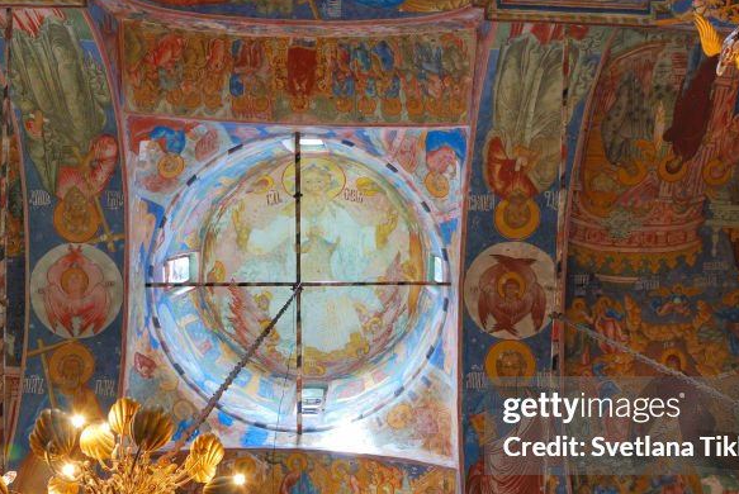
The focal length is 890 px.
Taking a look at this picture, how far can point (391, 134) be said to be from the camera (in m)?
12.3

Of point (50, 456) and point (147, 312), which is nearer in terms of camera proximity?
point (50, 456)

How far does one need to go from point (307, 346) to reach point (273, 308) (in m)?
0.84

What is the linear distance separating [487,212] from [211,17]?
4.34 meters

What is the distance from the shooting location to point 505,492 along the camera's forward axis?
1192cm

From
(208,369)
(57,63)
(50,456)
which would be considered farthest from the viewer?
(208,369)

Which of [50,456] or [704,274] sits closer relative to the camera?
[50,456]

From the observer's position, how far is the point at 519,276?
39.9ft

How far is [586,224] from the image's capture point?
12061mm

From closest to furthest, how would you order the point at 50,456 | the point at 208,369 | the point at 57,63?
the point at 50,456, the point at 57,63, the point at 208,369

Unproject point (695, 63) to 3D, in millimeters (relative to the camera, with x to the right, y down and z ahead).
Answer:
(3886, -2180, 10816)

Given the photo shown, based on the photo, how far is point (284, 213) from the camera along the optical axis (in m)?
14.7

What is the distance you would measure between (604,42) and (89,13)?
597cm

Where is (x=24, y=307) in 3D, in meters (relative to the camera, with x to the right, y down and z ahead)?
(-4.72, 0.83, 12.16)

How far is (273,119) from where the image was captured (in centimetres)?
1220

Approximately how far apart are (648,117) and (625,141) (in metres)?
0.40

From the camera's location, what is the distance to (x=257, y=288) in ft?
48.3

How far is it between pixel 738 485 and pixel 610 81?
5477mm

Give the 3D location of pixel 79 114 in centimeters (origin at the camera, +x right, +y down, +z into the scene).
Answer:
(-375, -171, 1158)

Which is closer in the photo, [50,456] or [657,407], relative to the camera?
[50,456]

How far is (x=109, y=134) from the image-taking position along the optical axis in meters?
11.9

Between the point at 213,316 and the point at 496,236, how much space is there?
487 cm

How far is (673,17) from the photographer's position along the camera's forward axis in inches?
372
